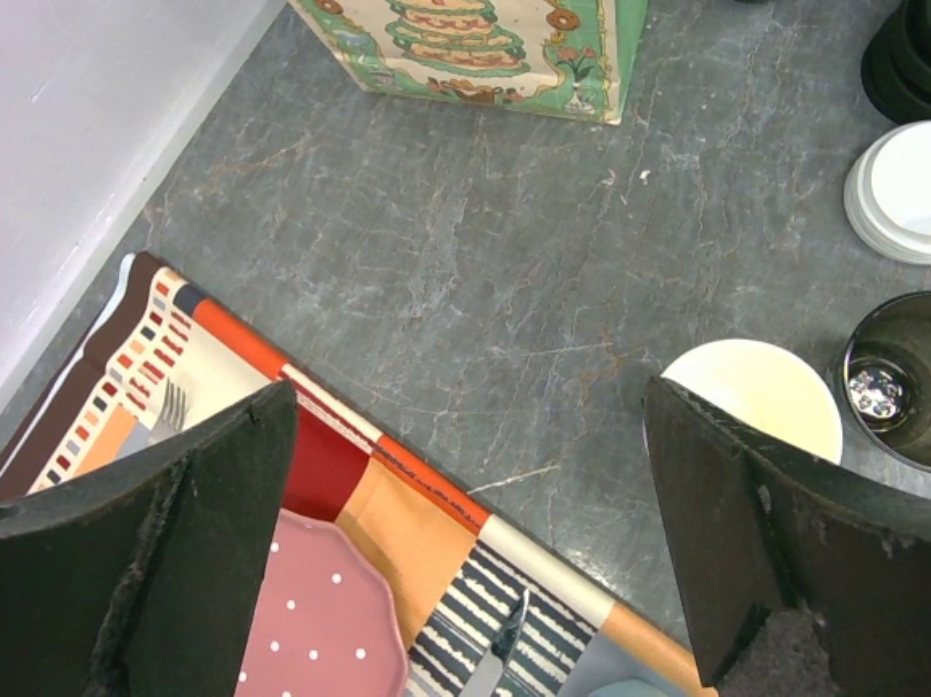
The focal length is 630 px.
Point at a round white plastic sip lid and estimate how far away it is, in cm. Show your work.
Position in the image: (918, 190)
Edge pixels: (912, 123), (912, 263)
Apparent size = 263 - 123 = 140 px
Real size ≈ 8.6 cm
Depth = focal length * real size / apparent size = 630 * 8.6 / 140 = 38.7 cm
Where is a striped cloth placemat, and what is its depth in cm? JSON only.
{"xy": [194, 351], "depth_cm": 49.6}
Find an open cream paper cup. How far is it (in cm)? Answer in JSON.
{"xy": [753, 390], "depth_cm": 31.1}
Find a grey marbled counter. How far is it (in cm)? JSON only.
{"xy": [484, 247], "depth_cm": 46.2}
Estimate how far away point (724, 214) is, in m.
0.427
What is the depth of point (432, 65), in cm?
43.8
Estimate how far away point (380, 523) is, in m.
0.436
